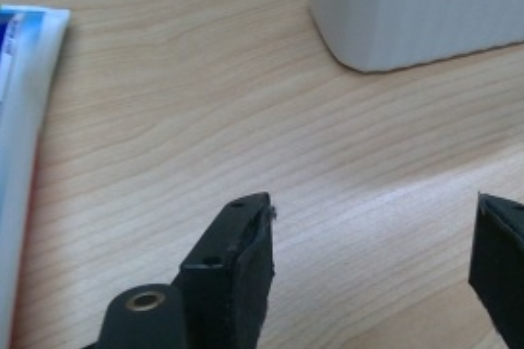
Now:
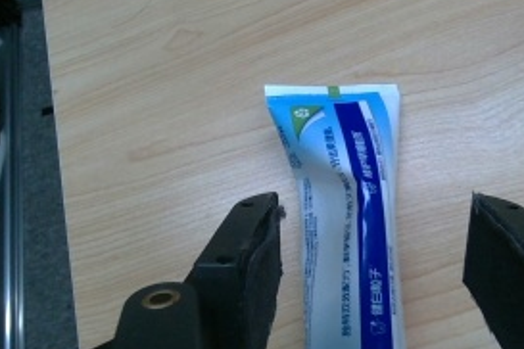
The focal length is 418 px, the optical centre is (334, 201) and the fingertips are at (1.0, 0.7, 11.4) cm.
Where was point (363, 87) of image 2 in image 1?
[30, 8]
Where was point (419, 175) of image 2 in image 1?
[86, 81]
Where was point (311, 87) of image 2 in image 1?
out of view
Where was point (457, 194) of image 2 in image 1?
[121, 93]
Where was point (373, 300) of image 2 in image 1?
out of view
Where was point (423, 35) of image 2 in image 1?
out of view
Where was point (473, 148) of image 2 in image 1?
[140, 59]
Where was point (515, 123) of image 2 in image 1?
[180, 40]
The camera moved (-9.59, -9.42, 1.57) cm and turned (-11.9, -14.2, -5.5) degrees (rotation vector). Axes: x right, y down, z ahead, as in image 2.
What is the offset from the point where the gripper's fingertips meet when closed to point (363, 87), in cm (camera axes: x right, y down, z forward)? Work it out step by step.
In image 1: (30, 8)
Lens distortion: small
Corrected for the turn = (30, 8) rotated by (11.9, 14.2, 5.5) degrees = (163, -98)
Shift in x = 163 − 363 = -200 px
Pixels from centre = 163 − 334 = -171 px
Depth = (focal length × move right − pixels from centre × move ahead) / shift = (418 × (-9.59) − (-171) × 1.57) / (-200) = (-4008.62 − (-268.47)) / (-200) = -3740.15 / (-200) = 18.7 cm
Right of the camera = (x − centre x) × depth / focal length = (363 − 334) × 18.7 / 418 = 1.3 cm
Down from the camera = (y − centre y) × depth / focal length = (87 − 201) × 18.7 / 418 = -5.1 cm
From the fingertips = (right, down, depth) − fingertips = (1.3, -5.1, 18.7) − (1.0, 0.7, 11.4) = (0.3, -5.8, 7.3) cm
Between the fingers? no
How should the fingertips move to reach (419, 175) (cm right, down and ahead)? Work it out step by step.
In image 1: (86, 81)
Lens distortion: small
Corrected for the turn = (86, 81) rotated by (11.9, 14.2, 5.5) degrees = (212, -20)
Shift in x = 212 − 419 = -207 px
Pixels from centre = 212 − 334 = -122 px
Depth = (focal length × move right − pixels from centre × move ahead) / shift = (418 × (-9.59) − (-122) × 1.57) / (-207) = (-4008.62 − (-191.54)) / (-207) = -3817.08 / (-207) = 18.4 cm
Right of the camera = (x − centre x) × depth / focal length = (419 − 334) × 18.4 / 418 = 3.7 cm
Down from the camera = (y − centre y) × depth / focal length = (175 − 201) × 18.4 / 418 = -1.1 cm
From the fingertips = (right, down, depth) − fingertips = (3.7, -1.1, 18.4) − (1.0, 0.7, 11.4) = (2.7, -1.8, 7.0) cm
Between the fingers? no
